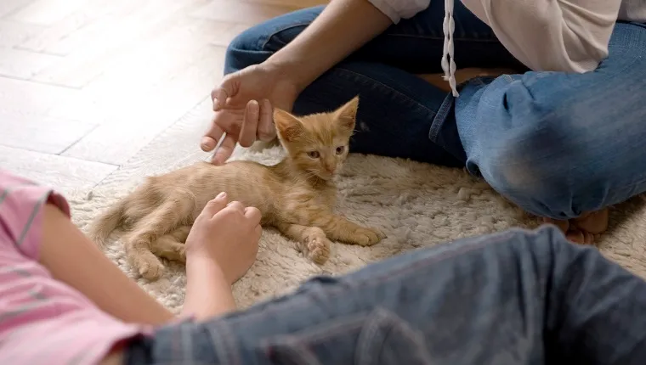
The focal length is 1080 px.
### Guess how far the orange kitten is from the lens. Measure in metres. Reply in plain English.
From the viewpoint of this photo, the orange kitten is 1.27 m away.

